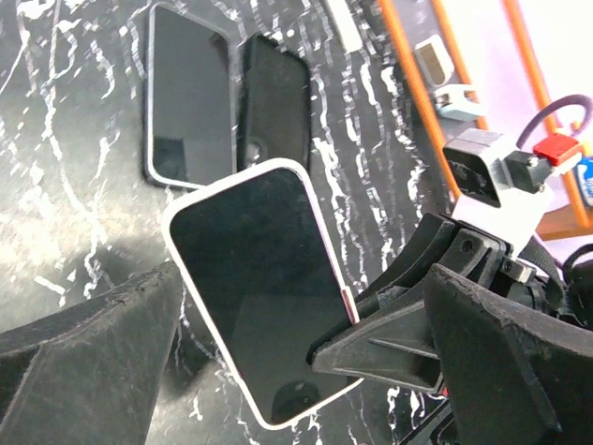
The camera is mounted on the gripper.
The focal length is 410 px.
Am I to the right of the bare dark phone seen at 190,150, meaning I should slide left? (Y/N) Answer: Y.
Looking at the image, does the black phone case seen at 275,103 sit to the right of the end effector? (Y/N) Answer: N.
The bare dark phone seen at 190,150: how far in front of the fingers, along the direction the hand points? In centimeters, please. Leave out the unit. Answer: 15
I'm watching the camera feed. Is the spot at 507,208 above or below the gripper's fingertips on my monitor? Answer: Above.
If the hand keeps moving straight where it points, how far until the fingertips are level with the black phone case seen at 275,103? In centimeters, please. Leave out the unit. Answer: 25
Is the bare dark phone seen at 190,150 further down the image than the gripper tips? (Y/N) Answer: N.
